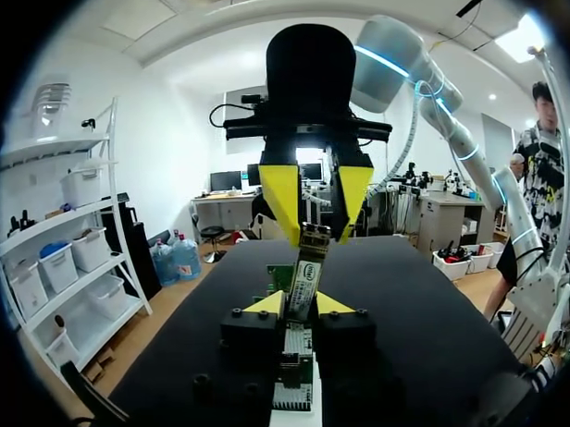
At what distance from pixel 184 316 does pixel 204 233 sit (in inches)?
79.43

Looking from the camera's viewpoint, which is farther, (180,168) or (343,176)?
(180,168)

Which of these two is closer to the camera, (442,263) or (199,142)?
(442,263)

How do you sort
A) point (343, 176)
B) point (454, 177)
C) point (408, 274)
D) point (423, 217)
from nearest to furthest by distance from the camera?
point (343, 176) → point (408, 274) → point (423, 217) → point (454, 177)

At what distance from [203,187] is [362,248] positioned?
2961 millimetres

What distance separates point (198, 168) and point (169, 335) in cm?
301.8

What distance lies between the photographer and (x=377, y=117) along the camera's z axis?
259.9 cm

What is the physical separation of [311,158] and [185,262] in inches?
90.53

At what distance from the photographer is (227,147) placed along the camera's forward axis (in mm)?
3170

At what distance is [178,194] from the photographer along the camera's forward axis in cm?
242.5

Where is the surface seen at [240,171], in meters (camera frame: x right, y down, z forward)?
(-0.747, -0.697, 3.122)

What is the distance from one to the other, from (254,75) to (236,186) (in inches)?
75.91

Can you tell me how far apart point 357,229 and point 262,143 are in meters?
2.009

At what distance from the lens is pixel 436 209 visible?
1.491 meters

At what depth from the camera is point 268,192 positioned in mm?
145

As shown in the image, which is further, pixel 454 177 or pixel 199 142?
pixel 199 142

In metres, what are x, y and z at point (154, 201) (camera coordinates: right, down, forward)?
(-1.583, -0.162, 1.984)

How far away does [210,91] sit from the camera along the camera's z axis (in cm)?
288.4

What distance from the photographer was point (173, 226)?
2.306 metres

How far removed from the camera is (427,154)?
2.501 meters

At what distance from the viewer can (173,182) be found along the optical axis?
231.8cm

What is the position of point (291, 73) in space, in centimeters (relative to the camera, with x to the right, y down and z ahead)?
(0.3, -11.4, 12.9)

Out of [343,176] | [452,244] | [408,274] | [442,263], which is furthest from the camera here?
[452,244]
